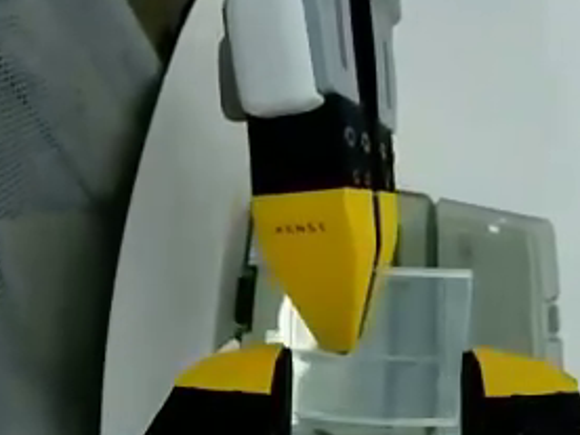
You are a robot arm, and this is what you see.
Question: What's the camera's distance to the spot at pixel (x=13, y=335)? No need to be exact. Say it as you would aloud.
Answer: Two hundred twenty-one millimetres.

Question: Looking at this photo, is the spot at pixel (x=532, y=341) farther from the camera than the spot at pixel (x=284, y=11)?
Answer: Yes.

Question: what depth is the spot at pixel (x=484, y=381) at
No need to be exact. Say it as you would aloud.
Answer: Eighty-nine millimetres.

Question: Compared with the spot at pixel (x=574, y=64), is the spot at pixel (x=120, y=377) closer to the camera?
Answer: Yes.

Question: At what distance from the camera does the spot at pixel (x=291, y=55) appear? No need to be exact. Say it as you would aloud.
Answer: Ninety-three millimetres.

